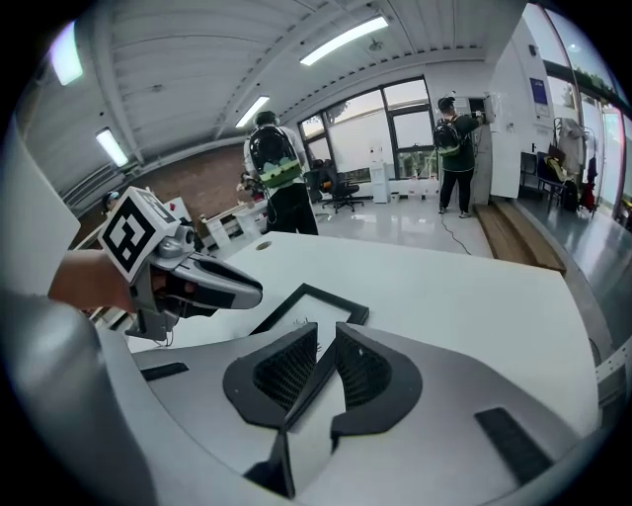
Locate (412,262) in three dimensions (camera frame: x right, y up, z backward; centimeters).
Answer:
(15.5, -1.9, -23.1)

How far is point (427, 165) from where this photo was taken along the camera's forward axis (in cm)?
263.9

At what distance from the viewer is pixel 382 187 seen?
294.2 centimetres

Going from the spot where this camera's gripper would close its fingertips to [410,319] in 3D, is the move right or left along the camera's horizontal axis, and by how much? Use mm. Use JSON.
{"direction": "right", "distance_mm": 113}

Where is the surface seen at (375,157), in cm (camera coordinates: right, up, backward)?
(112.1, 193.2, -269.7)

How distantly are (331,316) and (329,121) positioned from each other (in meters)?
4.801

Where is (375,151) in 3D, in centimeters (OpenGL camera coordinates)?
(111.0, 203.4, -263.2)

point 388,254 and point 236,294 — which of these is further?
point 388,254

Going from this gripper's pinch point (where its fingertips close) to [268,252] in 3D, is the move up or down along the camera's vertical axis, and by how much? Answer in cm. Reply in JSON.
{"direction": "up", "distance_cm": 4.9}

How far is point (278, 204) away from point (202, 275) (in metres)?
1.104

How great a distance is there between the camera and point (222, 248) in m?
3.433

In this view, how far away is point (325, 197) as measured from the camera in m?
4.353

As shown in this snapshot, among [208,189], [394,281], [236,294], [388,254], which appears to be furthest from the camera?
[208,189]

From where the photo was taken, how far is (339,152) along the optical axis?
3.740m

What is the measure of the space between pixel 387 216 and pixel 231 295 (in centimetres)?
271.6

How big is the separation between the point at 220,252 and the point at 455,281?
403.4cm

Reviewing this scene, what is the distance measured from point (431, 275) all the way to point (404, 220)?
2340 millimetres

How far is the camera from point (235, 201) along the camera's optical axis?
399.4 centimetres

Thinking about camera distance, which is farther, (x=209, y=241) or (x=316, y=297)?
(x=209, y=241)

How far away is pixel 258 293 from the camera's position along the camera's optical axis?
0.574 feet

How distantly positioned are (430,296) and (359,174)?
169.67 inches

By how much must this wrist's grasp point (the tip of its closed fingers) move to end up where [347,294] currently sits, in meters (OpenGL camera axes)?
(0.046, -0.012, -0.114)

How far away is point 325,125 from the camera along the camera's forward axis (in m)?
3.428

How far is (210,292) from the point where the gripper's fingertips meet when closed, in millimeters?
118

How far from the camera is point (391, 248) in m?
0.282

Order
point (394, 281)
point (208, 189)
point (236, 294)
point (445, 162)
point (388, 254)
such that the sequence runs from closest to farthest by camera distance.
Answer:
point (236, 294), point (394, 281), point (388, 254), point (445, 162), point (208, 189)
